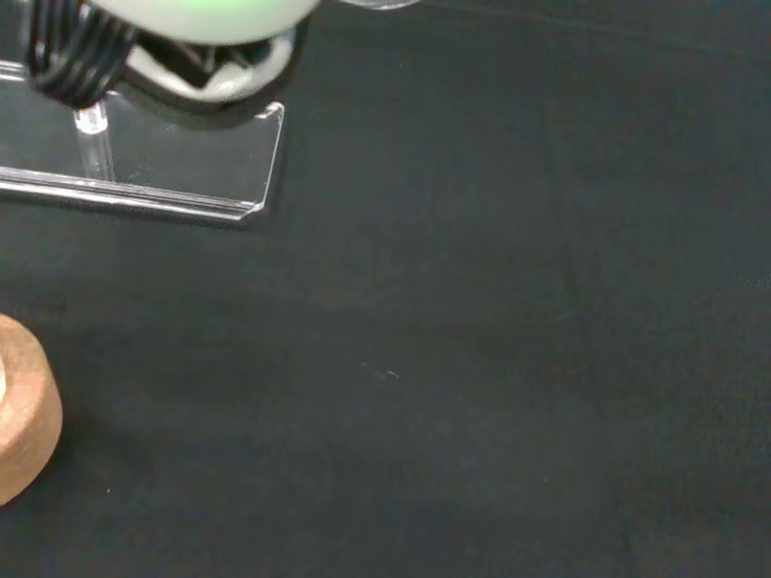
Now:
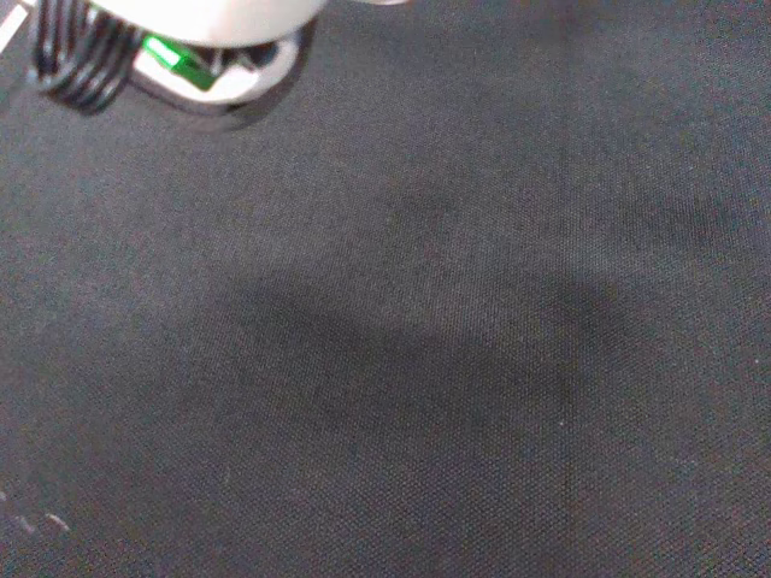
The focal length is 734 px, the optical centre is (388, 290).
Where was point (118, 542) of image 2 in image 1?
[416, 380]
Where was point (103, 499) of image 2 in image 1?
[403, 364]
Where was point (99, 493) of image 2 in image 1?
[400, 362]
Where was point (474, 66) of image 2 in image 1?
[516, 187]
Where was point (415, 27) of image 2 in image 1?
[481, 163]
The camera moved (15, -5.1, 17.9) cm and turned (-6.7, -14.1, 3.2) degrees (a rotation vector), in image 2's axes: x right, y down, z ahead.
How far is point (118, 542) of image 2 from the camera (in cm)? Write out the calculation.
Same point in image 1: (416, 380)
Lens distortion: small
Without the rotation = (416, 380) rotated by (6.7, 14.1, -3.2) degrees = (604, 288)
Shift in x = 604 − 118 = 486 px
Pixels from centre = 604 − 388 = 216 px
Depth = (focal length × move right − pixels from centre × move ahead) ÷ shift = (734 × 15 − 216 × 17.9) ÷ 486 = (11010 − 3866.4) ÷ 486 = 7143.6 ÷ 486 = 14.7 cm
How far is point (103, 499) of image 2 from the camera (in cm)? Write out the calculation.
Same point in image 1: (403, 364)
Lens distortion: small
Without the rotation = (403, 364) rotated by (6.7, 14.1, -3.2) degrees = (590, 272)
Shift in x = 590 − 103 = 487 px
Pixels from centre = 590 − 388 = 202 px
Depth = (focal length × move right − pixels from centre × move ahead) ÷ shift = (734 × 15 − 202 × 17.9) ÷ 487 = (11010 − 3615.8) ÷ 487 = 7394.2 ÷ 487 = 15.2 cm
